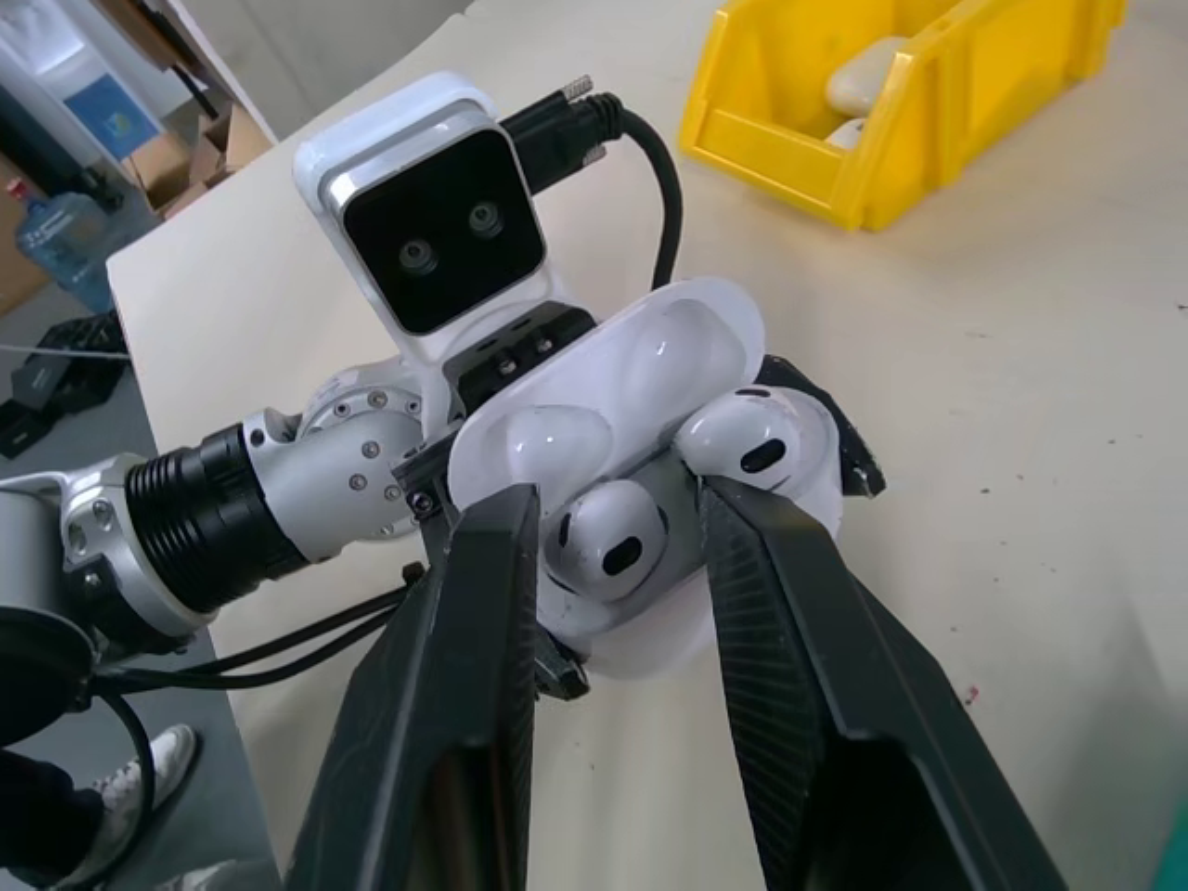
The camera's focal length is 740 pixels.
Q1. What is the depth value of the earbud near (x=607, y=539)? Use metres. Round it. Answer in JSON.
A1. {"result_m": 0.11}

Q2. Teleop here, how wide is the earbud near (x=607, y=539) so I can set the jaws? Use metres. Round it. Answer in JSON.
A2. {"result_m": 0.02}

